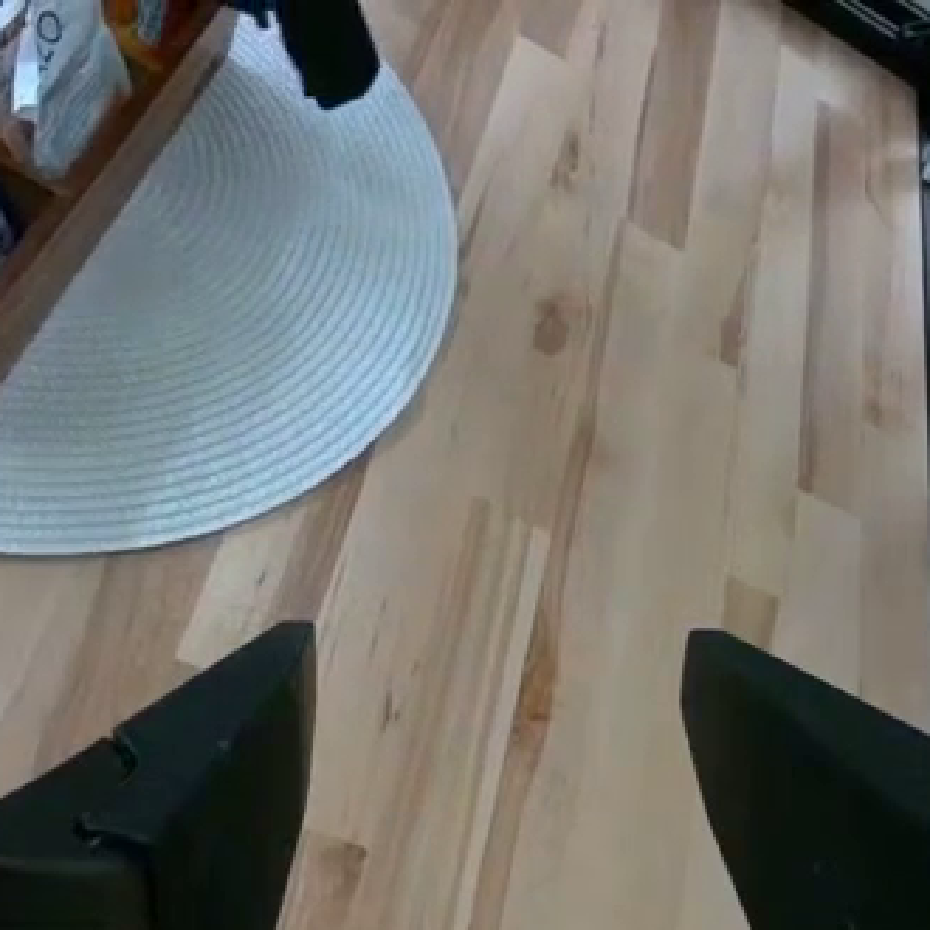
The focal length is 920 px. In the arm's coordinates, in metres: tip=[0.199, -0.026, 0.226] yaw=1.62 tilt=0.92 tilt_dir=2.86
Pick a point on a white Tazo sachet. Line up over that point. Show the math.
White Tazo sachet: pixel (71, 80)
Going straight down, the gripper lands at: (193, 889)
Gap right in the image ≈ -0.090 m
Gap up in the image ≈ 0.255 m
Image right, in the arm's axes = (cos(yaw), sin(yaw)) = (cos(1.62), sin(1.62)) = (-0.049, 0.999)
Image up, in the arm's axes = (-sin(yaw), cos(yaw)) = (-0.999, -0.049)
Move = gap right × image right + gap up × image up = -0.090 × (-0.049, 0.999) + 0.255 × (-0.999, -0.049) = (-0.250, -0.102) m
Target = tip + move = (0.199, -0.026) + (-0.250, -0.102) = (-0.051, -0.128) m
Distance to move = √((-0.250)² + (-0.102)²) = 0.270 m
Lined up before the move (within 0.02 m)? 0.270 ≥ 0.02, so no
